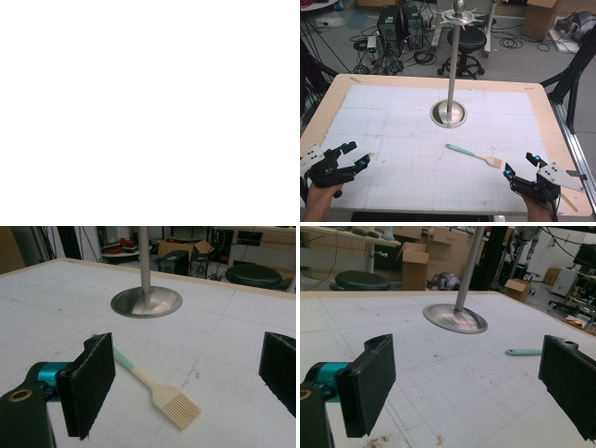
z offset the spot at pixel (110,237) from the spot at pixel (274,415): 290.9 centimetres.
farther object (the spot at pixel (70,316) | the brush at (155,388)): The spot at pixel (70,316).
farthest of the spot at pixel (204,266) and the spot at pixel (154,343): The spot at pixel (204,266).
distance from camera to the spot at pixel (236,373): 24.2 centimetres.
sensor-to-spot at pixel (7,246) distance: 174.0 centimetres.
point-to-point distance the brush at (155,388)–the spot at pixel (236,373): 10.2 centimetres.
